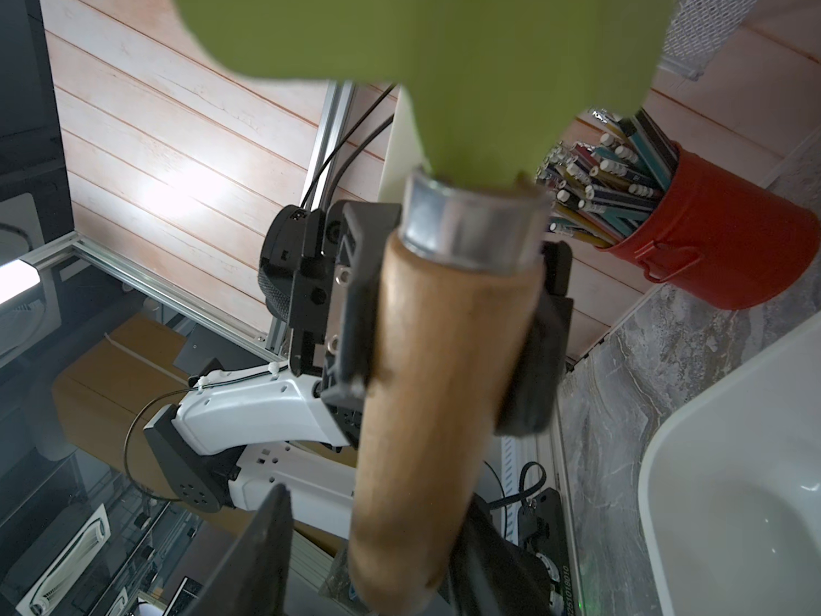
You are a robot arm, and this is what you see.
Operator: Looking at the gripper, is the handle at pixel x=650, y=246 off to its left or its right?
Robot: right
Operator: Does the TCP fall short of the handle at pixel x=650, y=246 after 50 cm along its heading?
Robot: no
